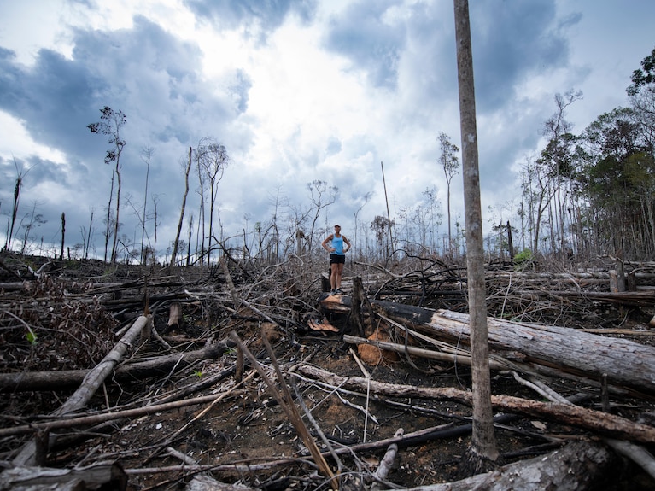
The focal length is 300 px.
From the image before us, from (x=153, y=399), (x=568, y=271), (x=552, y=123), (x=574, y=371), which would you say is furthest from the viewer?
(x=552, y=123)

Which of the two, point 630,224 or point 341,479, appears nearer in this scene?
point 341,479

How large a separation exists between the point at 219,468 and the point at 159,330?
3.96m

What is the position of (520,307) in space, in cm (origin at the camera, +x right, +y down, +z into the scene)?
(341, 110, 514)

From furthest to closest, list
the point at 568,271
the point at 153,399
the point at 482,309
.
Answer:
1. the point at 568,271
2. the point at 153,399
3. the point at 482,309

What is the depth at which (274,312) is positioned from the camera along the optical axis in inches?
222

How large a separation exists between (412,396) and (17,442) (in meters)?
3.28

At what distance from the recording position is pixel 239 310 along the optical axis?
5512 millimetres

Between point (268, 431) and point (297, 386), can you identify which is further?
point (297, 386)

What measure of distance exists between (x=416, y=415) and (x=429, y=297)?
314 centimetres

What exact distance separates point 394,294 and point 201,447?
13.4 feet

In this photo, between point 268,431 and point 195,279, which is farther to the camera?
point 195,279

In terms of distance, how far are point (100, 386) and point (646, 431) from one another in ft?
16.1

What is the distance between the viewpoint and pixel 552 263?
6.52m

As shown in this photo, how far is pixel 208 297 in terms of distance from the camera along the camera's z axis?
572 centimetres

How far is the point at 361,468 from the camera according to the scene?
7.01 ft

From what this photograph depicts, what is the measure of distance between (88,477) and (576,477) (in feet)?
8.48

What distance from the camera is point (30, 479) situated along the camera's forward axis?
1604 mm

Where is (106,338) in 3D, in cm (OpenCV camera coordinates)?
(-285, 121, 408)

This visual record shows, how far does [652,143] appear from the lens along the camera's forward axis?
58.3ft

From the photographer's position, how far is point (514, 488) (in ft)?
5.16

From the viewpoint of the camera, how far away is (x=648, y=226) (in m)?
19.2

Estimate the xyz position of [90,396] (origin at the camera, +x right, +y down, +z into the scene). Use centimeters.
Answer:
(-239, 153, 319)
